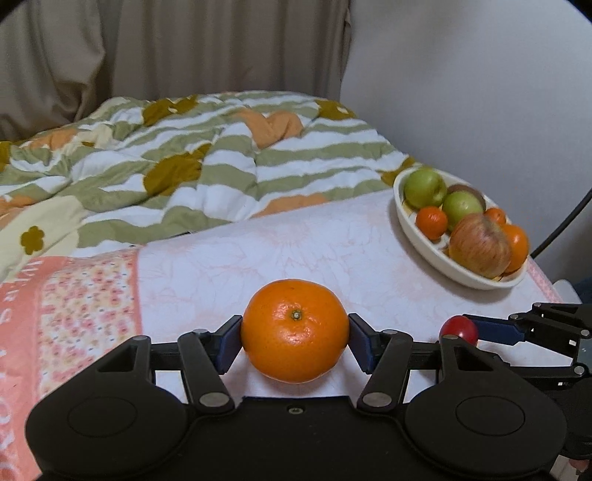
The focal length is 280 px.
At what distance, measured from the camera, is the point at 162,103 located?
0.859 metres

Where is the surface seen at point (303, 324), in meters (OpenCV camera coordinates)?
(0.004, 0.031, 0.125)

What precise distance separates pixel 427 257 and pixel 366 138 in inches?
27.11

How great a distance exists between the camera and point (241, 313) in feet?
0.682

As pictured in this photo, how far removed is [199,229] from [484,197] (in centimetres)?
46.8

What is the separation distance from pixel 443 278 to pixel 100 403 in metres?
0.292

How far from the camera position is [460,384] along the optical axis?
61 millimetres

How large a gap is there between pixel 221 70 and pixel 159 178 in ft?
2.692

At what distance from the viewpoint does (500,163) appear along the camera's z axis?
635 millimetres

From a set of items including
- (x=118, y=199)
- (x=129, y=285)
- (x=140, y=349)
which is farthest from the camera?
(x=118, y=199)

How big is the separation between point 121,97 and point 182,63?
1.008ft

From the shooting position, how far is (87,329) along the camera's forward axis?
0.564 feet

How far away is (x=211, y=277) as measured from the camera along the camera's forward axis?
224 mm

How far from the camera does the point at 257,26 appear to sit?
0.902m

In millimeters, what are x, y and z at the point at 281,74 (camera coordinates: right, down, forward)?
(-77, -929, 1175)

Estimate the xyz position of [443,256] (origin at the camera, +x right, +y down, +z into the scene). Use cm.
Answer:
(13.7, -0.2, 23.2)

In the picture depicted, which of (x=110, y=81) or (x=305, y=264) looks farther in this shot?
(x=110, y=81)

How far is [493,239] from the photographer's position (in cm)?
20.8

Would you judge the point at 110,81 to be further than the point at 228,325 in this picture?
Yes

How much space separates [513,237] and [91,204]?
0.744 m

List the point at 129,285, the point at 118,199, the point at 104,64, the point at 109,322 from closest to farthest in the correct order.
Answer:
1. the point at 109,322
2. the point at 129,285
3. the point at 118,199
4. the point at 104,64

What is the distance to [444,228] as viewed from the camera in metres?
0.271

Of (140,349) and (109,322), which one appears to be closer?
(140,349)
